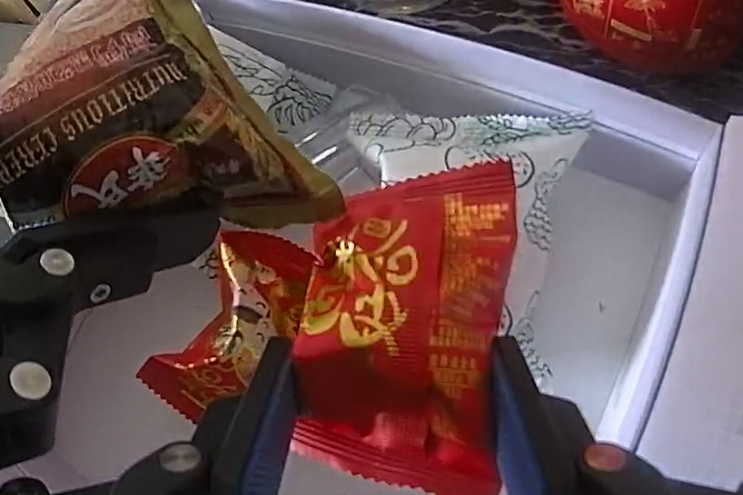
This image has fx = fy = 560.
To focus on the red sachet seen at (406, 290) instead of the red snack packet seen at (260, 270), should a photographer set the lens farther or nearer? nearer
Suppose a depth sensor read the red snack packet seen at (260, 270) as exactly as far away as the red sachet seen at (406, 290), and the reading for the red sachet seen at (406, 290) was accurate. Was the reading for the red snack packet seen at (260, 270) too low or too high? too low
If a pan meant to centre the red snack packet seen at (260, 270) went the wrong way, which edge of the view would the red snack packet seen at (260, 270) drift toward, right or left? left
